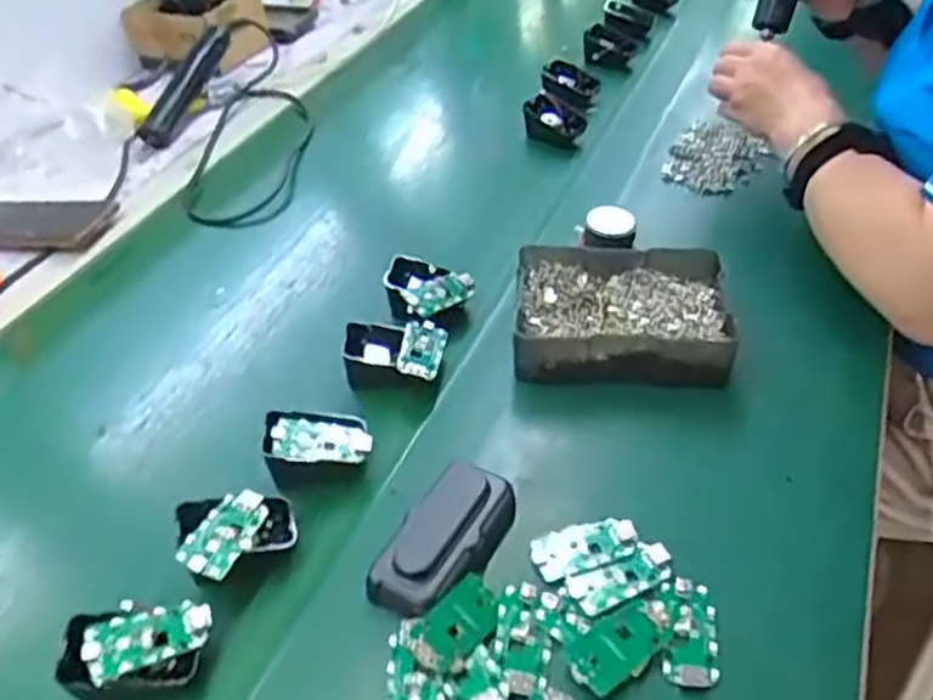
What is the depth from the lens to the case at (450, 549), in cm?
49.2
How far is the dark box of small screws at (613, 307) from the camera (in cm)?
62.8
